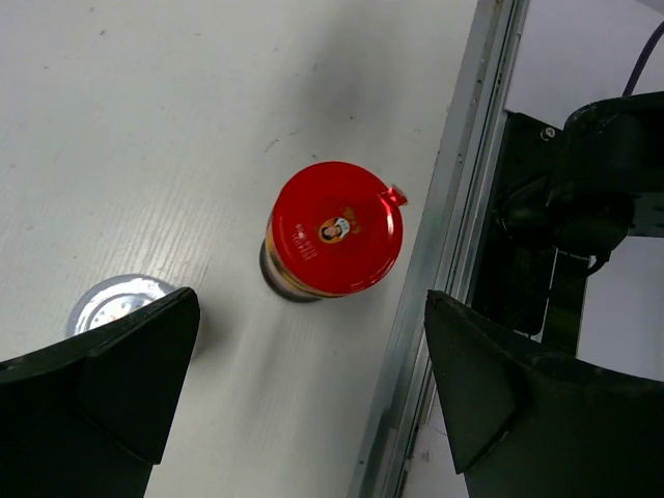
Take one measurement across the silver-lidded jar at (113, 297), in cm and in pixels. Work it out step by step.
True span ~ 6.6 cm
Endpoints: (69, 317), (158, 279)
Span in the image = sqrt((158 - 69)**2 + (317 - 279)**2) = 97 px
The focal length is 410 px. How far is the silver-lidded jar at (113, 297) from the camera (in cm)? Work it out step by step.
Distance = focal length * true span / span in the image = 410 * 6.6 / 97 = 27.9 cm
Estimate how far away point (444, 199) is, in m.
0.363
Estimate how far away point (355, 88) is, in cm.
36.1
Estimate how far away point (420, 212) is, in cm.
35.4
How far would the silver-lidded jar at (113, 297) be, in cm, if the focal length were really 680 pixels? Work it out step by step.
Distance = focal length * true span / span in the image = 680 * 6.6 / 97 = 46.3 cm
